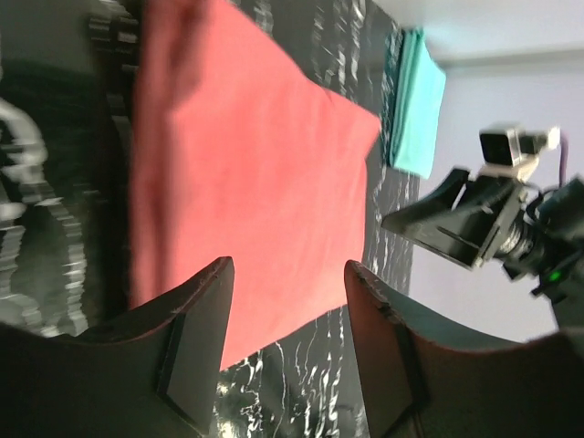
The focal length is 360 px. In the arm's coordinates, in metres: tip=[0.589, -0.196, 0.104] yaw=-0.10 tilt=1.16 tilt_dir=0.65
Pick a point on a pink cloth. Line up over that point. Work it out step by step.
Pink cloth: pixel (250, 172)
Going straight down, the gripper lands at: (196, 249)
Gap right in the picture ~ 0.039 m
Gap up in the picture ~ 0.037 m
Picture right, in the arm's axes = (cos(yaw), sin(yaw)) = (cos(-0.10), sin(-0.10)) = (0.995, -0.100)
Picture up, in the arm's axes = (-sin(yaw), cos(yaw)) = (0.100, 0.995)
Move = gap right * picture right + gap up * picture up = 0.039 * (0.995, -0.100) + 0.037 * (0.100, 0.995) = (0.043, 0.033) m
Target = tip + move = (0.589, -0.196) + (0.043, 0.033) = (0.632, -0.163) m
Distance to move = sqrt(0.043**2 + 0.033**2) = 0.054 m
Lined up before the move (within 0.02 m)? 0.054 >= 0.02, so no
